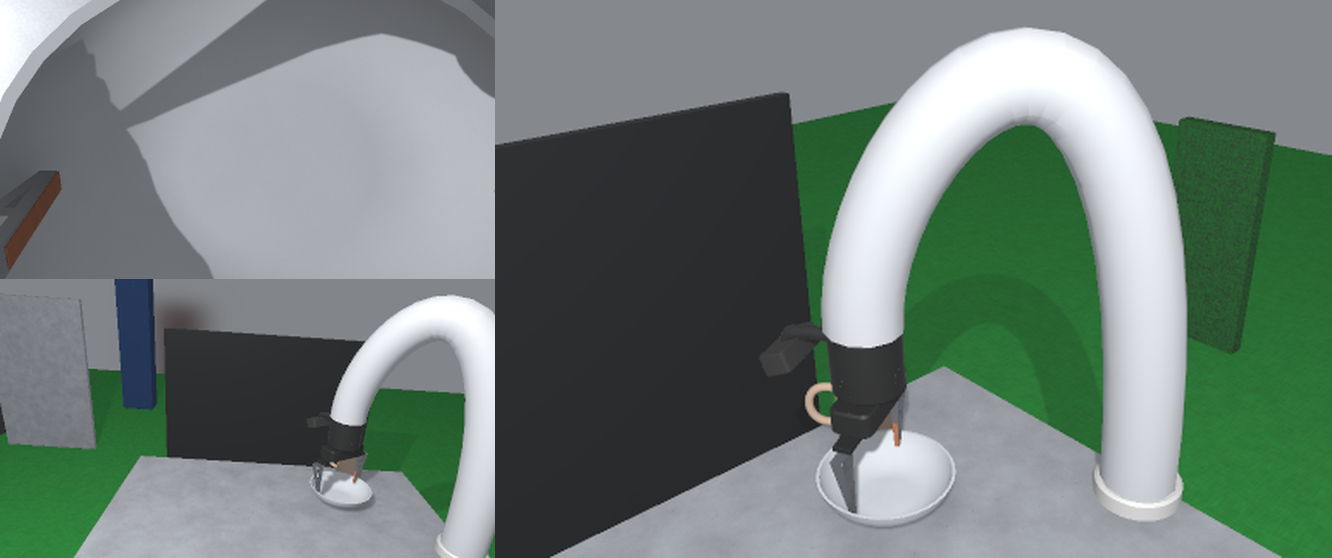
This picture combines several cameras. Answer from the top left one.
gripper approach distance the bowl ... 0.02m.
